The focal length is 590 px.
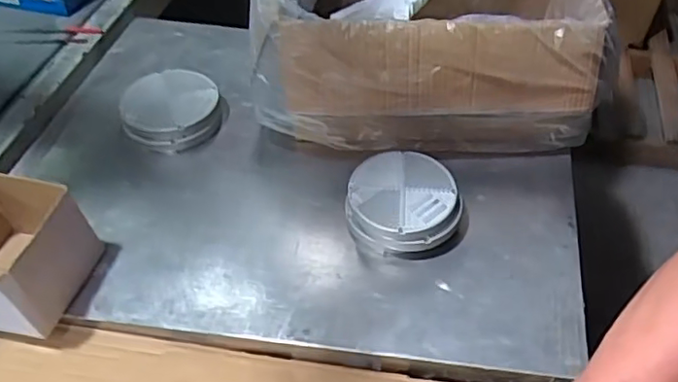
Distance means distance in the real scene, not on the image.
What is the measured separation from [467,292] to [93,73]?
0.682m

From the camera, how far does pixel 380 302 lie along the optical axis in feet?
2.345

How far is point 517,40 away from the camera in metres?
0.723

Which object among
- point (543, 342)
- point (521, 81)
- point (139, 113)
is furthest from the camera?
point (139, 113)

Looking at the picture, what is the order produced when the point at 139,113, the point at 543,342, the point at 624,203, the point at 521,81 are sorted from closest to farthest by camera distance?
the point at 543,342
the point at 521,81
the point at 139,113
the point at 624,203

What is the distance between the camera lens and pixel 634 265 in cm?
154.1

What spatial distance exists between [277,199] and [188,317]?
7.72 inches

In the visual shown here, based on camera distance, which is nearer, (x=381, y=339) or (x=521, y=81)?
(x=381, y=339)

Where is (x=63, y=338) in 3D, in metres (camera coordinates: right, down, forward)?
(-0.308, 0.168, 0.730)

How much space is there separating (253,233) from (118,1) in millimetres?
514

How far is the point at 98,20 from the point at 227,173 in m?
0.376

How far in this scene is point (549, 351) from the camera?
65.0cm

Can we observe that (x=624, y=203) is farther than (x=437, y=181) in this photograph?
Yes

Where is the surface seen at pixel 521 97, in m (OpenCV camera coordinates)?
(0.247, -0.126, 0.763)

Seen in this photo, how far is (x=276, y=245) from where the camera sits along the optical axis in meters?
0.774

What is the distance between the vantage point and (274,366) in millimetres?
693

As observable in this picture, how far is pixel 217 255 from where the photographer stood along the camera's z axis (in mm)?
759

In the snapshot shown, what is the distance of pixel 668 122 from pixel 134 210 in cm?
156.9

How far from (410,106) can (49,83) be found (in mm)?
519

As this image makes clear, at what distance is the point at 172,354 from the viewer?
27.93 inches

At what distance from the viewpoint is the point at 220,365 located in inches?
27.36

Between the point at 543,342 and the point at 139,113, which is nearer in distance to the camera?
the point at 543,342

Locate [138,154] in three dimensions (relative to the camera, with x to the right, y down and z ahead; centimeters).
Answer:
(-27.3, -5.2, 86.7)
